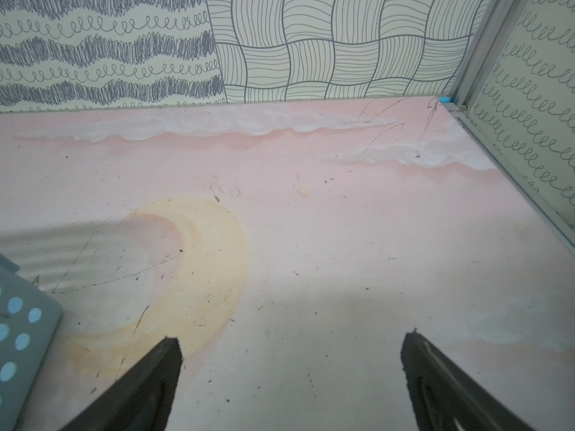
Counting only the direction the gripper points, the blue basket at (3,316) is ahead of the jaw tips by 1.2 inches.
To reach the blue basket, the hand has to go left.
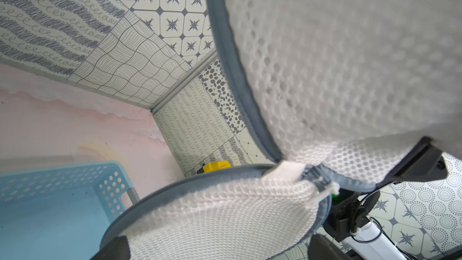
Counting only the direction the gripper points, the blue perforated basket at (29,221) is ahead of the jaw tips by 6.1 inches.
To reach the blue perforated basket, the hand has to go left.
